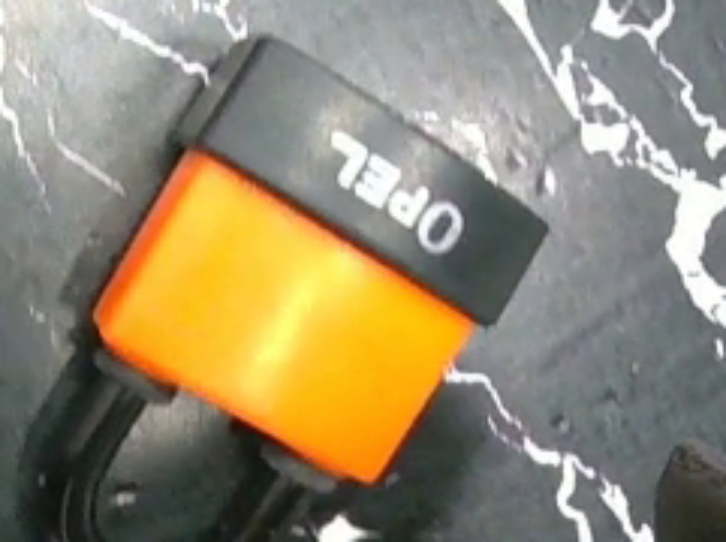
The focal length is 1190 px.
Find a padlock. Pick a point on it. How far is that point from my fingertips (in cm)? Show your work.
Where the fingertips would meet: at (303, 471), depth ~ 14.9 cm
Padlock: at (317, 260), depth ~ 13.9 cm
Forward = object depth - fingertip depth = 13.9 - 14.9 = -1.0 cm
Right of the fingertips ~ 0.2 cm
Down from the fingertips ~ -2.6 cm
Straight-line distance = sqrt(forward**2 + right**2 + down**2) = sqrt((-1.0)**2 + 0.2**2 + (-2.6)**2) = 2.8 cm
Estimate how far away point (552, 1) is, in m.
0.171
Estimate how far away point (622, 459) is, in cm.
18.5
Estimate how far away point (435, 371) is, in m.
0.152
